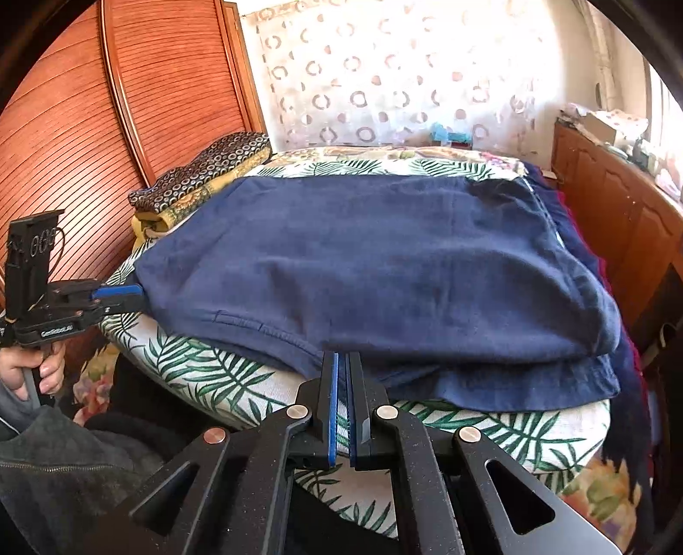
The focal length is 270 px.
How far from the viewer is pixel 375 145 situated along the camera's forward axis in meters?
1.93

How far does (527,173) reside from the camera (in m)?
1.02

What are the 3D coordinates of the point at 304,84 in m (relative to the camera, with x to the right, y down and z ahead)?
(-0.293, -1.548, 1.707)

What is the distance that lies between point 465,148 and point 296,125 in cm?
136.0

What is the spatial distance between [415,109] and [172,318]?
6.770 ft

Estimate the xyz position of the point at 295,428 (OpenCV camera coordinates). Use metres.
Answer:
(-0.013, 0.043, 0.067)

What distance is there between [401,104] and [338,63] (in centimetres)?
58.2

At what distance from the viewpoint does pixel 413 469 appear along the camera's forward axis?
0.161 feet

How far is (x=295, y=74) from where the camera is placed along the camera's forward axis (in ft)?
5.46

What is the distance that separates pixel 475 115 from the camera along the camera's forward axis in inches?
59.56

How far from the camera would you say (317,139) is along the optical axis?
2.02m

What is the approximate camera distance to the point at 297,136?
80.45 inches

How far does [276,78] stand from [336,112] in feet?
2.01

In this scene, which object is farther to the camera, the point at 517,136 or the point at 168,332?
the point at 517,136

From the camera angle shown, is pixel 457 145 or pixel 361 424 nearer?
pixel 361 424

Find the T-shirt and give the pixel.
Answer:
(386, 266)

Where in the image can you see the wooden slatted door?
[83,128]

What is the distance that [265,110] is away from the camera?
6.318 feet

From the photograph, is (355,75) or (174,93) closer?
(174,93)
